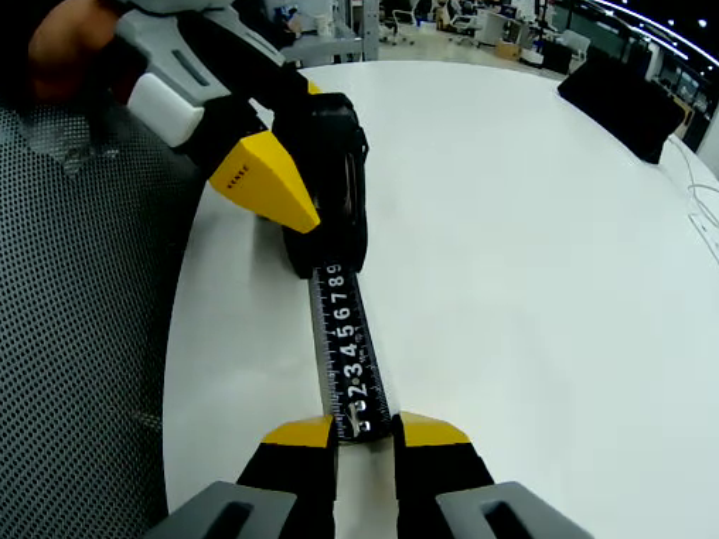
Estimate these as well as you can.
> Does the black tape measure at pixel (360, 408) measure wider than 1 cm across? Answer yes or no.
Yes
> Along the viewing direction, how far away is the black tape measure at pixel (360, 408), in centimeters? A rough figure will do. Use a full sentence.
The black tape measure at pixel (360, 408) has a depth from the camera of 11 cm.
